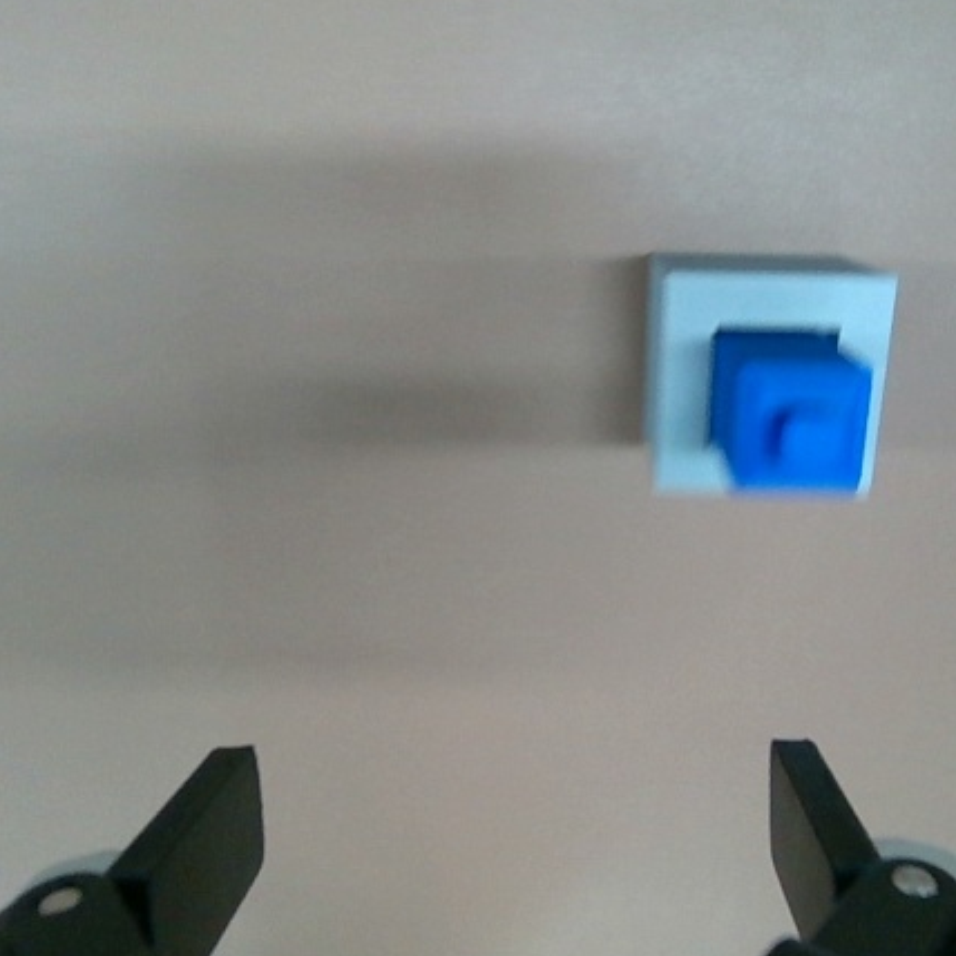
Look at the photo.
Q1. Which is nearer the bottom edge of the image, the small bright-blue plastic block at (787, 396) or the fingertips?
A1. The fingertips are nearer the bottom of the image than the small bright-blue plastic block at (787, 396).

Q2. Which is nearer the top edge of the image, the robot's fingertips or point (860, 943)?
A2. The robot's fingertips are closer to the top edge than point (860, 943).

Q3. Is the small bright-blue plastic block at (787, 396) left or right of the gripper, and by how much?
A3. Close to 8.1 cm to the right.

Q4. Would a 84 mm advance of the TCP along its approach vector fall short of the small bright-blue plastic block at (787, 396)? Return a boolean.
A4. true

